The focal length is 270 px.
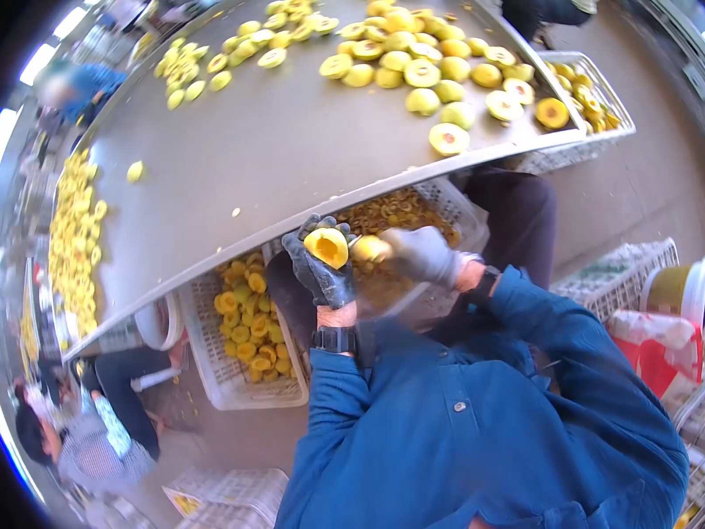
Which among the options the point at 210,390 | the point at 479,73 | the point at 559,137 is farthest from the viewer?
the point at 210,390

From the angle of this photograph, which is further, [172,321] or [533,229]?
[172,321]

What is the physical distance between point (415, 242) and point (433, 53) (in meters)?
0.43

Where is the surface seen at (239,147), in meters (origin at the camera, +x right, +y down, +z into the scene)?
(-0.264, -0.265, 0.541)

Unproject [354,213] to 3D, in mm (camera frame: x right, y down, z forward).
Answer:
(3, -151, 797)

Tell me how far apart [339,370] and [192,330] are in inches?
23.43

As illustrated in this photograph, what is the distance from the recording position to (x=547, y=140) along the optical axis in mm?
352

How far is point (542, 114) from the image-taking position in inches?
14.98

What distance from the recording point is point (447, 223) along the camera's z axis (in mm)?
737

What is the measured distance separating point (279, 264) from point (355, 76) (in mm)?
422

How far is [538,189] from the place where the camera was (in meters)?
0.37

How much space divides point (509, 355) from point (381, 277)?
1.513 ft

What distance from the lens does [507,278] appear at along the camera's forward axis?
13.04 inches

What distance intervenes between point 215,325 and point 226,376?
0.576 ft

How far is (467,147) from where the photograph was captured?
40.8 cm

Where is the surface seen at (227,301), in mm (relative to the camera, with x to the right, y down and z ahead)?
(-412, 118, 818)

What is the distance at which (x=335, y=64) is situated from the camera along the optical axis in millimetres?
468

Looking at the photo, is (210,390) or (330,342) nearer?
(330,342)

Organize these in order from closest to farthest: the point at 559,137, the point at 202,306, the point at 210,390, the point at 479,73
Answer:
1. the point at 559,137
2. the point at 479,73
3. the point at 210,390
4. the point at 202,306

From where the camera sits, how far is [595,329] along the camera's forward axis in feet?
0.73

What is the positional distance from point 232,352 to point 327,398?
62.9 centimetres

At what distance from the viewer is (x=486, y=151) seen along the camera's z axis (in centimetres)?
38.4

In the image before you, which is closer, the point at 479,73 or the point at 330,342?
the point at 330,342
